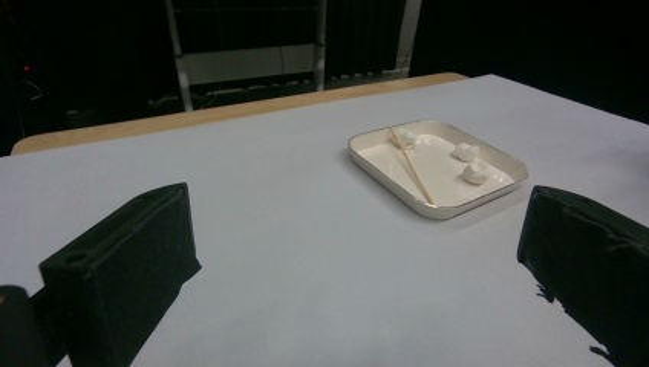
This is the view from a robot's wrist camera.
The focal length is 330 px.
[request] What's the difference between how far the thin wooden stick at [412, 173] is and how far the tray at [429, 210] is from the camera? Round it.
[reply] 7 centimetres.
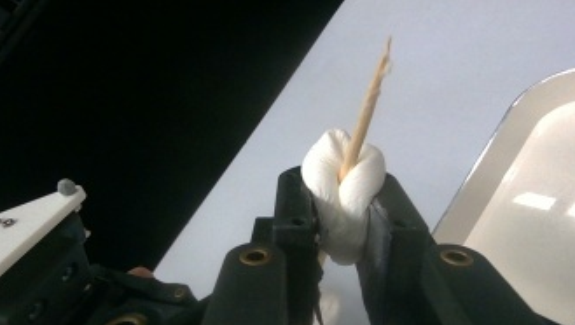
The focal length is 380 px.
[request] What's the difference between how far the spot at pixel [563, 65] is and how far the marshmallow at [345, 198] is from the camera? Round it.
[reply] 13 centimetres.
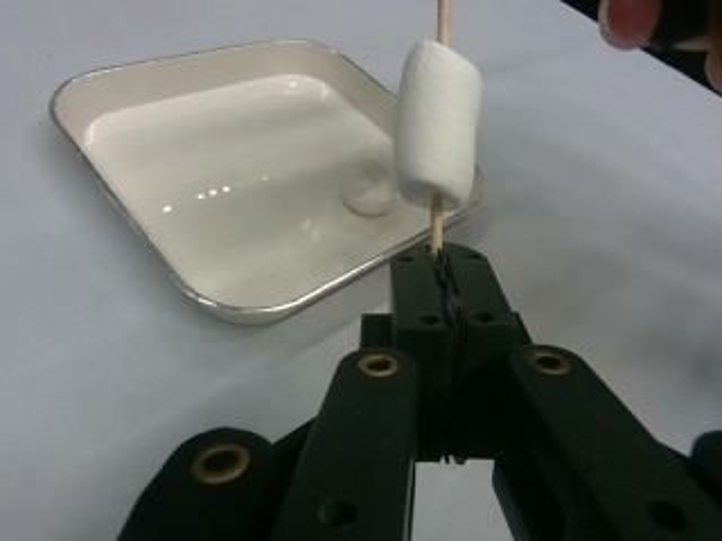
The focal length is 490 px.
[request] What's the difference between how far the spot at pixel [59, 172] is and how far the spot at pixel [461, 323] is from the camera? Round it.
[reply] 13 centimetres.
